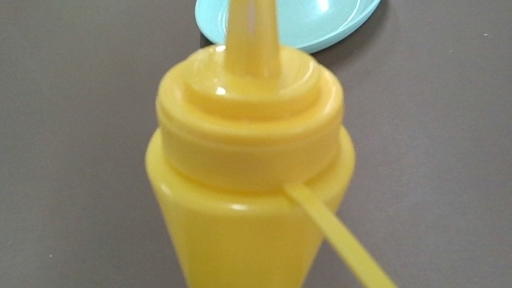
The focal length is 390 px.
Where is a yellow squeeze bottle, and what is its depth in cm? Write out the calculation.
Pixel: (250, 108)
Edge pixels: (153, 188), (341, 124)
Size in the image = √((341 − 153)² + (188 − 124)²) = 199 px
True size ≈ 5.8 cm
Depth = focal length × true size ÷ size in the image = 390 × 5.8 ÷ 199 = 11.4 cm
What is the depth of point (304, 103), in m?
0.108
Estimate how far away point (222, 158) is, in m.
0.103
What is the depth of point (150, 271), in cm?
27.9
